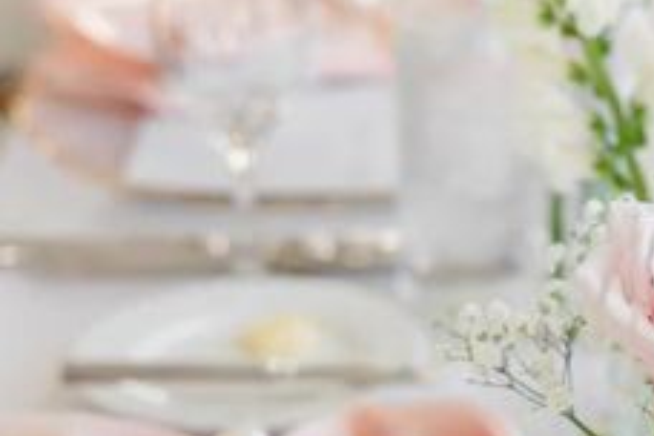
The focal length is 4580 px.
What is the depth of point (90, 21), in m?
2.346
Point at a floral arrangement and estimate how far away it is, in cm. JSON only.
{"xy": [612, 27], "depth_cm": 177.1}
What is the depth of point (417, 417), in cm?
186.1
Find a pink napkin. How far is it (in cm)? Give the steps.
Pixel: (124, 35)
Opposite edges: (44, 24), (388, 53)
Apparent size = sqrt((388 - 44)^2 + (53 - 24)^2) = 345 px
True size: about 17.8 cm
Distance = focal length * true size / apparent size = 4580 * 17.8 / 345 = 236.3 cm
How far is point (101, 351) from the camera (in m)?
2.003
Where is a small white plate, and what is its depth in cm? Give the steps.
Pixel: (222, 342)
Opposite edges: (70, 365), (423, 331)
Apparent size = sqrt((423 - 70)^2 + (365 - 331)^2) = 355 px
True size: about 15.7 cm
Distance = focal length * true size / apparent size = 4580 * 15.7 / 355 = 202.6 cm
